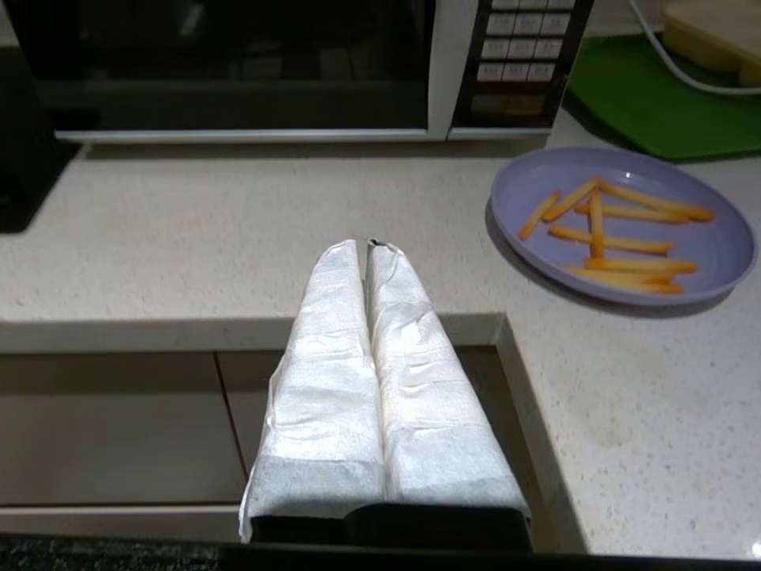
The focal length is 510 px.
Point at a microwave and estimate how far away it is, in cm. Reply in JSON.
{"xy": [160, 70], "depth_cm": 44.6}
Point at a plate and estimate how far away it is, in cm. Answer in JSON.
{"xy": [717, 243], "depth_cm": 39.1}
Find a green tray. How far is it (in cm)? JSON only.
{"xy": [681, 124], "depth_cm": 52.7}
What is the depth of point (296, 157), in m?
0.486
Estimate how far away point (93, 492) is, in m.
0.607
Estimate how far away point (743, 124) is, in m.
0.520
